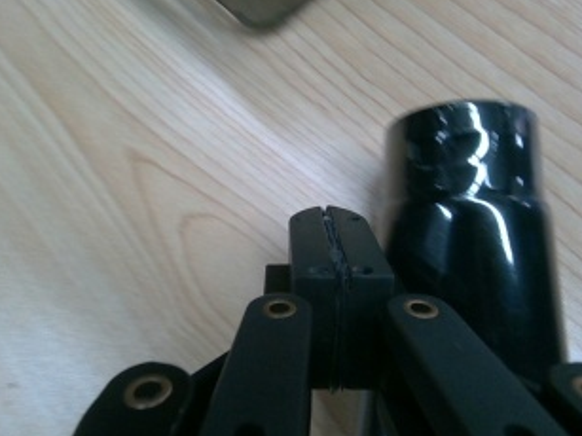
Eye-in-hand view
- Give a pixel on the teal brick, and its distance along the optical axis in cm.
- The camera can't see the teal brick from here.
